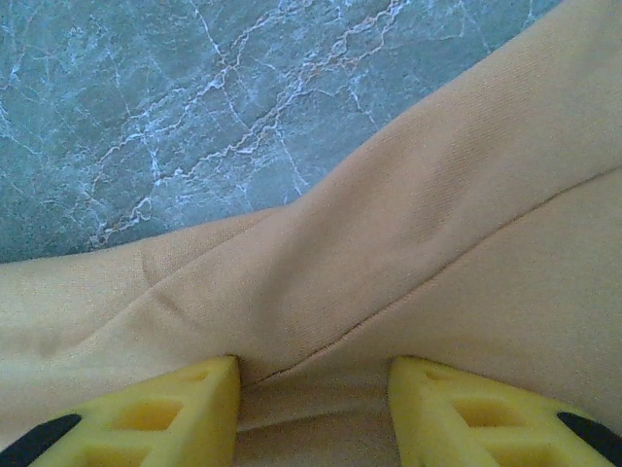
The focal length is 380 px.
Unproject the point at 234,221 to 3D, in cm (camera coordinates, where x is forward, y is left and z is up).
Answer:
(10.0, 2.1, 0.2)

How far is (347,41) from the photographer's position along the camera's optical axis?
0.090 meters

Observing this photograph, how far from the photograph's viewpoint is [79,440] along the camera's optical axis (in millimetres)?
58

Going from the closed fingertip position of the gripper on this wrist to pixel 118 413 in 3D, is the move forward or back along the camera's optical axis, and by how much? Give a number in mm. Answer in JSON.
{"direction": "back", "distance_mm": 27}

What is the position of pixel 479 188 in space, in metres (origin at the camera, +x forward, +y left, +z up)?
(0.078, -0.034, 0.009)

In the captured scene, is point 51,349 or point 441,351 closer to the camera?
point 441,351

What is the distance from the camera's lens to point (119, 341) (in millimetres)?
106

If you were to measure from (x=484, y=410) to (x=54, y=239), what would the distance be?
132mm

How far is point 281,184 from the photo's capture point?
9.9 centimetres

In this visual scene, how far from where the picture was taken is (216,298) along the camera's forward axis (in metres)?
0.094

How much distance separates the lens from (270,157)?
0.099 meters

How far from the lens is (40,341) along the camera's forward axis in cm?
11.5

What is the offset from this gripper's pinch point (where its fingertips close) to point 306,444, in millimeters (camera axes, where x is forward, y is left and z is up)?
(4, 3, -20)

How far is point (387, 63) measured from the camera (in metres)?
0.088

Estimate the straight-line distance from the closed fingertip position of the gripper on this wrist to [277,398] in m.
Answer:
0.013

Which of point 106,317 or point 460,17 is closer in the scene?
point 460,17

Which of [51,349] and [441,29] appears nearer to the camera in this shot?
[441,29]

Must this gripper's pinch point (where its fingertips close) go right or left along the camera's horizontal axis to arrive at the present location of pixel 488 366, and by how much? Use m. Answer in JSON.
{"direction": "right", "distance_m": 0.037}

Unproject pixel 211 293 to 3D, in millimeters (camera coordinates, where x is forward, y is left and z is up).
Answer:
(95, 26, -16)

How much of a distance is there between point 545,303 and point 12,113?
0.161 m

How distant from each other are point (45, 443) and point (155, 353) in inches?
1.79

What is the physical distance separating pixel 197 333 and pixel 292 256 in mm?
33

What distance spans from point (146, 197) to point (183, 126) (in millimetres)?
24

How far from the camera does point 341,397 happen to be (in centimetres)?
9.4
